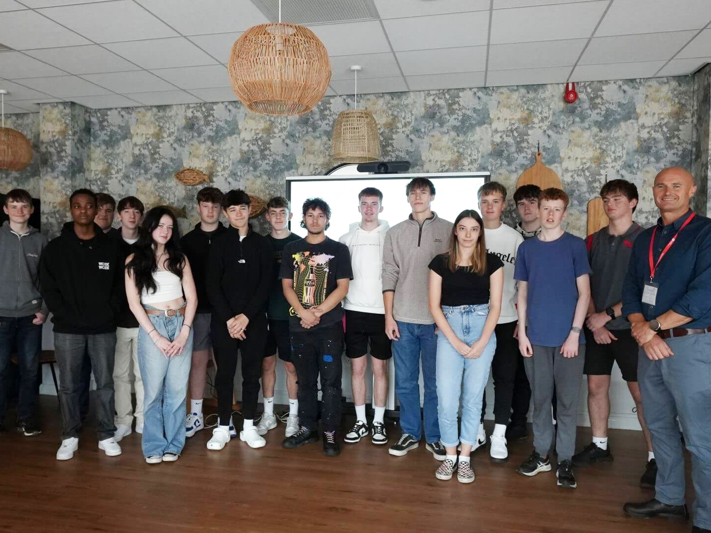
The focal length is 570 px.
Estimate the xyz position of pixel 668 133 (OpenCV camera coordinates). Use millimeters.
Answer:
(2569, -1100, 4905)

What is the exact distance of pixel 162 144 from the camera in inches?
222

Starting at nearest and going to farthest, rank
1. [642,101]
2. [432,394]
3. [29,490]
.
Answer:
[29,490] < [432,394] < [642,101]

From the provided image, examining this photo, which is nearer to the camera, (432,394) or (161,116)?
(432,394)

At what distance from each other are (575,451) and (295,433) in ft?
6.31

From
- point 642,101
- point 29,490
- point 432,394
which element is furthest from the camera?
point 642,101

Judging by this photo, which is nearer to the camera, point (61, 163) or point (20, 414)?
point (20, 414)

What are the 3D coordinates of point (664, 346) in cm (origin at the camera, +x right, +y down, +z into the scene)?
(143, 37, 276)

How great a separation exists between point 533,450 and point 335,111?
11.0 ft

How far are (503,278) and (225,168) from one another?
3.04 m

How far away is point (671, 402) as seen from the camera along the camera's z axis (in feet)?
9.53

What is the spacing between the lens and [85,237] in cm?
361

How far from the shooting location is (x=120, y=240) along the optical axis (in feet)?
13.1

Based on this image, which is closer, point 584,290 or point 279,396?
point 584,290

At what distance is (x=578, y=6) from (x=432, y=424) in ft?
8.80

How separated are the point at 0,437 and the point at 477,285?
348 centimetres

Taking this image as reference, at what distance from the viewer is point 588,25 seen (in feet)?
12.1

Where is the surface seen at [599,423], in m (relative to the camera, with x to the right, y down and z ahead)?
(1.57, 1.01, 3.81)

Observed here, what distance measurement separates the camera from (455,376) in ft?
11.1

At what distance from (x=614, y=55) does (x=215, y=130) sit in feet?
11.5

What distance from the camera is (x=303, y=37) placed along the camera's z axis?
105 inches

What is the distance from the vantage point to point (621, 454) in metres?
3.98

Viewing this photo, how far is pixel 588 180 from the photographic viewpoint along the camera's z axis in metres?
5.00
